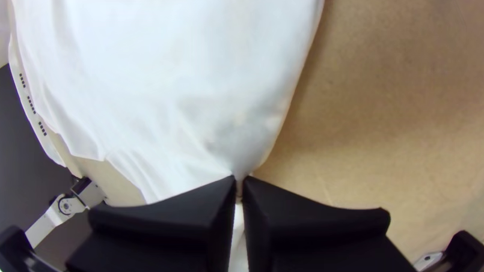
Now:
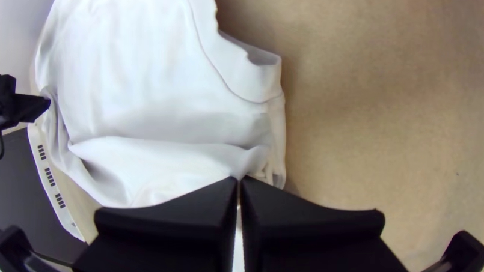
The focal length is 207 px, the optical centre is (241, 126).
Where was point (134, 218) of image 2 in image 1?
on the gripper
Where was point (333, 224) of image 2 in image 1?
on the gripper
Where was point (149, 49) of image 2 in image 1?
out of view
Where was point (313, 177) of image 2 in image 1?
[384, 13]
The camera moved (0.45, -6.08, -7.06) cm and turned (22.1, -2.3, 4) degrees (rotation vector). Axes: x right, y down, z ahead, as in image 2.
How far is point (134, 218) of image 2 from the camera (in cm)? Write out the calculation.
In image 1: it moves with the camera, so can't triangulate
Estimated depth ≈ 3.6 cm
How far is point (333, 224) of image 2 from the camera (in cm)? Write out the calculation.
In image 1: it moves with the camera, so can't triangulate
Estimated depth ≈ 3.7 cm
